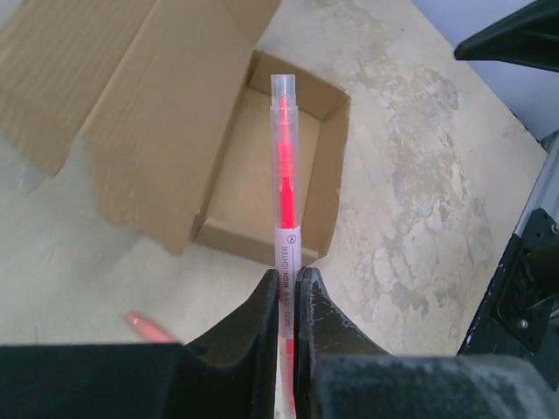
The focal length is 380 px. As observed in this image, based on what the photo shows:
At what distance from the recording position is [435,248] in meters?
0.408

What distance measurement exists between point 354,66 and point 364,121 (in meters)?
0.081

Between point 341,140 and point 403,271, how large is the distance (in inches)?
5.88

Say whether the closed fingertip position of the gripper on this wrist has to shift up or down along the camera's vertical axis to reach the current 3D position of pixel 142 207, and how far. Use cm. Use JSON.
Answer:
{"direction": "up", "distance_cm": 2.6}

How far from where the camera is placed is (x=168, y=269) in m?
0.299

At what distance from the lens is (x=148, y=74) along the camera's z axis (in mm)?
244

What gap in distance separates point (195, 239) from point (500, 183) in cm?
42.1

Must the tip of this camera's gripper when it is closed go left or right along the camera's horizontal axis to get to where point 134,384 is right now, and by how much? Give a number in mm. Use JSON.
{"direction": "left", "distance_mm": 20}

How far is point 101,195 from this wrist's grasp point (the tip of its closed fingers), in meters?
0.112

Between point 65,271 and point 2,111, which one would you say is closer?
point 2,111

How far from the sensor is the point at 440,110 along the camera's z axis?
0.501 meters

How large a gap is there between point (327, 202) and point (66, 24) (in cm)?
21.7

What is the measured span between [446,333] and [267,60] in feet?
1.063

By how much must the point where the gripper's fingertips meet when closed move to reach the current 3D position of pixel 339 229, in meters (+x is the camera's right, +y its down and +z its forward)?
(0.053, -0.006, 0.222)

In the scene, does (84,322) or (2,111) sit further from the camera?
(84,322)

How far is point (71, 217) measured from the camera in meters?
0.288

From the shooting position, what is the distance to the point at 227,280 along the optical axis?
0.312 meters

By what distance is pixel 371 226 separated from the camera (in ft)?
1.267

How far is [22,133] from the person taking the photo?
0.172 metres

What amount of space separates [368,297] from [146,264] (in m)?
0.199

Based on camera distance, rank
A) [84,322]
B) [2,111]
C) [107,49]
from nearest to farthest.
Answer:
1. [2,111]
2. [107,49]
3. [84,322]

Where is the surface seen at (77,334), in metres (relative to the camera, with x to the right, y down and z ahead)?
(-0.134, 0.084, 0.263)

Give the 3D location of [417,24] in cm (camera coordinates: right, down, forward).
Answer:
(21.0, -28.3, 55.6)

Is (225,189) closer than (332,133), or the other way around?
(225,189)

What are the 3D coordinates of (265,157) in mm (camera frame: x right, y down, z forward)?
(-12, -50, 367)

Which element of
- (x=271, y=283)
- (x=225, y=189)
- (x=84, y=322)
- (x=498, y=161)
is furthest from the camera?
(x=498, y=161)

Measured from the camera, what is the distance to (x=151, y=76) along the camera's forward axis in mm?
245
